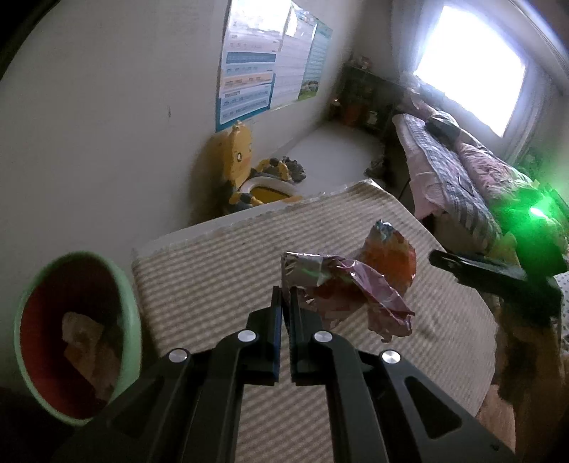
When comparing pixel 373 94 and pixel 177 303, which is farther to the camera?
pixel 373 94

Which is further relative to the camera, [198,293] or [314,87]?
[314,87]

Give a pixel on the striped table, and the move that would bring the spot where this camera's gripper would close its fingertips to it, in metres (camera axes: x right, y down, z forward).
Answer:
[213, 256], offset (-0.096, -0.014, 0.154)

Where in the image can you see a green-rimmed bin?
(76, 335)

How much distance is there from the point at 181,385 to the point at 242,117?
0.869 metres

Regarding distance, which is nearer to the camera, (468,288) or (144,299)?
(144,299)

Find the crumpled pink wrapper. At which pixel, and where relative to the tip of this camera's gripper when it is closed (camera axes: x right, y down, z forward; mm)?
(352, 296), offset (44, 0, 3)

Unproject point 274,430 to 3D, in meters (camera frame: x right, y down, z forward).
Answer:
(-0.011, 0.193, 0.163)

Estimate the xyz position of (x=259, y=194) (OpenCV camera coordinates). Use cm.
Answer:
(-10.6, -19.3, 87.9)

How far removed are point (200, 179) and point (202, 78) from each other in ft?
1.154

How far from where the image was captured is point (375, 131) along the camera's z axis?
2140 mm

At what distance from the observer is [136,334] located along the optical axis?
170 millimetres

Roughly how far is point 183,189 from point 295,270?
631 millimetres

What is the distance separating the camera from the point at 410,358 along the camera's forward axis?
0.768 ft

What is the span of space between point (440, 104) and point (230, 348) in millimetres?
2872

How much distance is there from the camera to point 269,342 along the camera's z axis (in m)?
0.078

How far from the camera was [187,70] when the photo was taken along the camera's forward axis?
1.248ft

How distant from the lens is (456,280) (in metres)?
0.347

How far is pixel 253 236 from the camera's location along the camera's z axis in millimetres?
321

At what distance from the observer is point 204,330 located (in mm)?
220
